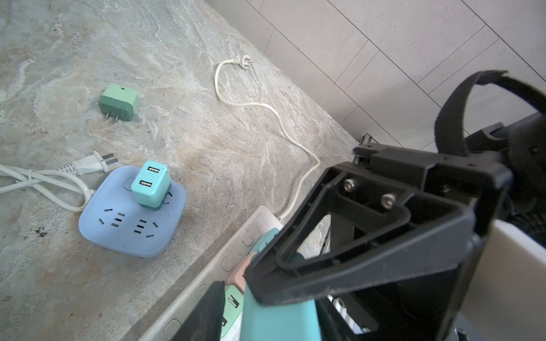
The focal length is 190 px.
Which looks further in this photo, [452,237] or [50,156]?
[50,156]

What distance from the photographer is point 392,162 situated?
0.095 m

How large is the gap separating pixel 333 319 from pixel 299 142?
42.4cm

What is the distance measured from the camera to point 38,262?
0.676 feet

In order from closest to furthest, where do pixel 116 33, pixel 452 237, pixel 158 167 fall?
pixel 452 237 < pixel 158 167 < pixel 116 33

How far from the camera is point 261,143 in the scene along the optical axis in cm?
41.3

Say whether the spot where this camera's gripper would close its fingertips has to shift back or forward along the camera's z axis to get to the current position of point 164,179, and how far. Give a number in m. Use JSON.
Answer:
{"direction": "forward", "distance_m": 0.135}

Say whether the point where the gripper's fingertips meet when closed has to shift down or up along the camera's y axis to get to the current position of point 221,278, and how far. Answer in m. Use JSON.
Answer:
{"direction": "down", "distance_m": 0.065}

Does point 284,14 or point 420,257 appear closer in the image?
point 420,257

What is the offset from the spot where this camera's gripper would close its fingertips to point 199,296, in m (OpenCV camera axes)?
(-0.076, 0.077, 0.133)

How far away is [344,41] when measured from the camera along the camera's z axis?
0.511m

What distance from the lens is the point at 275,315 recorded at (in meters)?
0.065

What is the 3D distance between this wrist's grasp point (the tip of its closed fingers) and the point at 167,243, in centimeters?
19.3

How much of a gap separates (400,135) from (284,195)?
0.449 m

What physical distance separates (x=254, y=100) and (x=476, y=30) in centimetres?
47.7

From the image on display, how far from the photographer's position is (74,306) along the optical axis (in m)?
0.203

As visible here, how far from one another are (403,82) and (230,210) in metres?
0.542

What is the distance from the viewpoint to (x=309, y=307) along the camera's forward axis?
0.067 m

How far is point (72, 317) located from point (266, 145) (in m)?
0.365

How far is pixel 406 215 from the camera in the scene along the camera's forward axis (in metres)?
0.074

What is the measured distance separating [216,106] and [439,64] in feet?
1.733

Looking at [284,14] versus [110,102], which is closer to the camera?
[110,102]

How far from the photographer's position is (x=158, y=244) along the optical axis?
9.20 inches

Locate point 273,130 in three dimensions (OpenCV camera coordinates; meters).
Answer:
(0.022, -0.110, 0.446)

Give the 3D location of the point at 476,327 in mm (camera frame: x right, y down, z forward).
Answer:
(105, 67, 93)

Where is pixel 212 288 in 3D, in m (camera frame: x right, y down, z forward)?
(-0.023, 0.045, 0.085)

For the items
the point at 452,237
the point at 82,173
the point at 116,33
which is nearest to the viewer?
the point at 452,237
